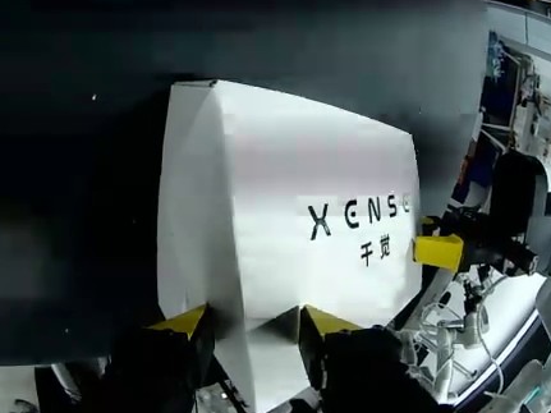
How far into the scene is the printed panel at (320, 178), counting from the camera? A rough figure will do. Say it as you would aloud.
eleven centimetres
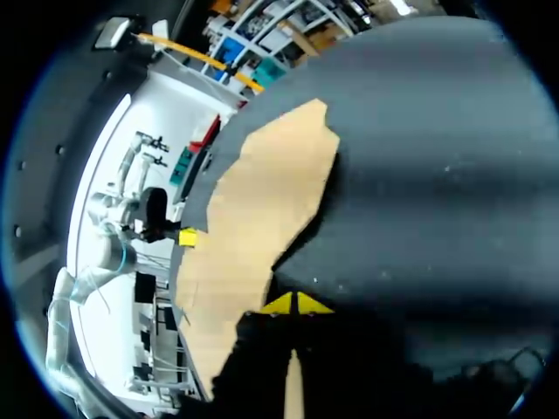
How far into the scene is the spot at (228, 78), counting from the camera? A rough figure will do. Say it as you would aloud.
two hundred twenty-eight centimetres
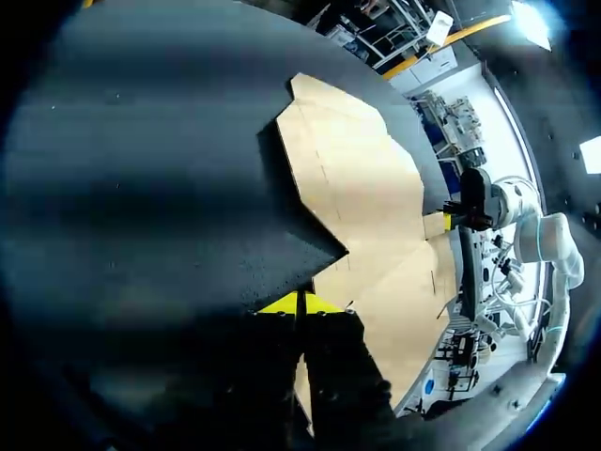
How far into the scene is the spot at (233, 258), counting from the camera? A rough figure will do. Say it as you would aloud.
nine centimetres
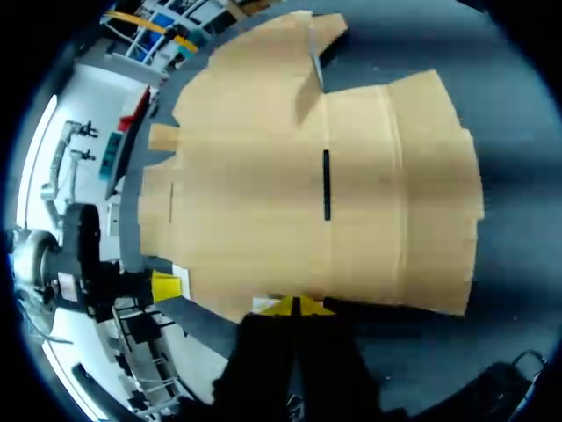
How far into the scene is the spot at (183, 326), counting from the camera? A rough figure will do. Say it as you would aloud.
eighteen centimetres
